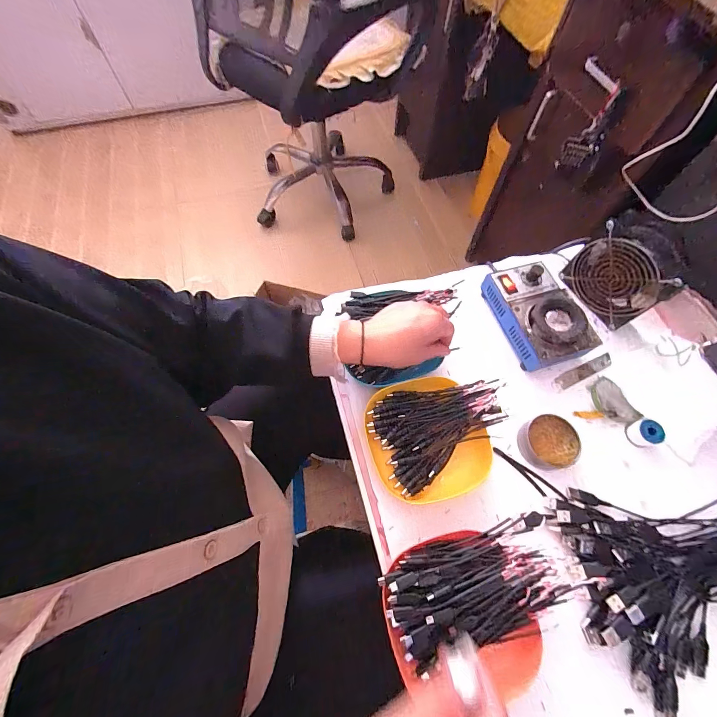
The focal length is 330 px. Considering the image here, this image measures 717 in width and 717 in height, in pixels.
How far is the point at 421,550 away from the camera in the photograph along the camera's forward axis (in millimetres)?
343

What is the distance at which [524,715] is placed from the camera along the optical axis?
316mm

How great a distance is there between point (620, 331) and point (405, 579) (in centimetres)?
45.3

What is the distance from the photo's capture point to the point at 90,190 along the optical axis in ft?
5.026

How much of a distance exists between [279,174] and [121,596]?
1.416 meters

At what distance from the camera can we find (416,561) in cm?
33.2

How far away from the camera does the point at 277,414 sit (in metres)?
0.604

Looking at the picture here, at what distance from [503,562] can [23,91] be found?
7.070ft

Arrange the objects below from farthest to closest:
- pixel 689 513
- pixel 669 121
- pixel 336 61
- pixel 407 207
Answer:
1. pixel 407 207
2. pixel 336 61
3. pixel 669 121
4. pixel 689 513

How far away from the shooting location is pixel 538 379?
45.6cm

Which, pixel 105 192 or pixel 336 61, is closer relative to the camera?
pixel 336 61

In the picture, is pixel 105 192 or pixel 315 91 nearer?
pixel 315 91

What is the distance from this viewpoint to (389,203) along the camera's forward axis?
129.8 cm

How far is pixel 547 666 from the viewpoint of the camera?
0.331 metres

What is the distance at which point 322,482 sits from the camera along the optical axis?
873 millimetres

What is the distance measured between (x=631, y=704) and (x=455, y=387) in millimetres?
338

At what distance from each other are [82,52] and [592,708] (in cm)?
219.5

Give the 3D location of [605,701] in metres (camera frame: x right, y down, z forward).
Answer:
(0.235, 0.327, 0.314)

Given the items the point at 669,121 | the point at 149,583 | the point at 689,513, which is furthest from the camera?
the point at 669,121

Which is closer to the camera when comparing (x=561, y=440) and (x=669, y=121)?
(x=561, y=440)

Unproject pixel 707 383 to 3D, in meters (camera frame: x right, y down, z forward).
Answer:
(0.454, 0.032, 0.429)

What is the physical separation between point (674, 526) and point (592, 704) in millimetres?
204

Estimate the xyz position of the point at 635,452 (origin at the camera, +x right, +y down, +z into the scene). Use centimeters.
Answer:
(35.1, 11.9, 41.9)
